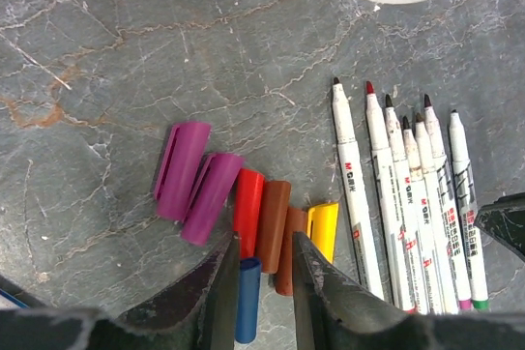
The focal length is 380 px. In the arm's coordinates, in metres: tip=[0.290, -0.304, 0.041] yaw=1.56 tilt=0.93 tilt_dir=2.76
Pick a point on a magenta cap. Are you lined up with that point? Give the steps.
Magenta cap: pixel (220, 168)
Where the gripper would land, going straight down: (247, 234)
Error right in the picture ≈ -0.012 m
Error up in the picture ≈ 0.028 m
Picture right, in the arm's axes = (cos(yaw), sin(yaw)) = (cos(1.56), sin(1.56)) = (0.011, 1.000)
Picture up, in the arm's axes = (-sin(yaw), cos(yaw)) = (-1.000, 0.011)
Move = error right * picture right + error up * picture up = -0.012 * (0.011, 1.000) + 0.028 * (-1.000, 0.011) = (-0.028, -0.012) m
Target = tip + move = (0.290, -0.304) + (-0.028, -0.012) = (0.262, -0.316) m
Distance to move = sqrt((-0.028)^2 + (-0.012)^2) = 0.030 m
Lined up (within 0.02 m)? 0.030 >= 0.02, so no
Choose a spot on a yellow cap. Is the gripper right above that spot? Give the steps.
Yellow cap: pixel (321, 216)
Where the gripper would land, going straight down: (247, 234)
Error right in the picture ≈ 0.039 m
Error up in the picture ≈ 0.005 m
Picture right, in the arm's axes = (cos(yaw), sin(yaw)) = (cos(1.56), sin(1.56)) = (0.011, 1.000)
Picture up, in the arm's axes = (-sin(yaw), cos(yaw)) = (-1.000, 0.011)
Move = error right * picture right + error up * picture up = 0.039 * (0.011, 1.000) + 0.005 * (-1.000, 0.011) = (-0.005, 0.039) m
Target = tip + move = (0.290, -0.304) + (-0.005, 0.039) = (0.285, -0.265) m
Distance to move = sqrt((-0.005)^2 + 0.039^2) = 0.039 m
Lined up (within 0.02 m)? 0.039 >= 0.02, so no
